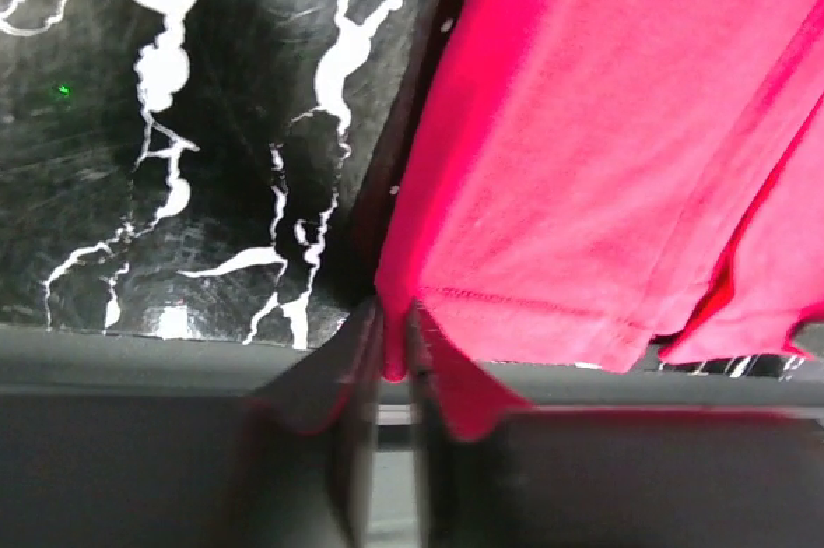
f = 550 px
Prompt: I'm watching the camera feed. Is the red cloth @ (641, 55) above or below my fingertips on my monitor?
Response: The red cloth @ (641, 55) appears above the fingertips in the camera image.

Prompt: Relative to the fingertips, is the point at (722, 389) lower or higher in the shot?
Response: The point at (722, 389) is lower in the shot.

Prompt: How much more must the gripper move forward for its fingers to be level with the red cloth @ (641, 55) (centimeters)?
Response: I'd say 4.5 cm.

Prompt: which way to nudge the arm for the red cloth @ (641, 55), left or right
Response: The red cloth @ (641, 55)? right.

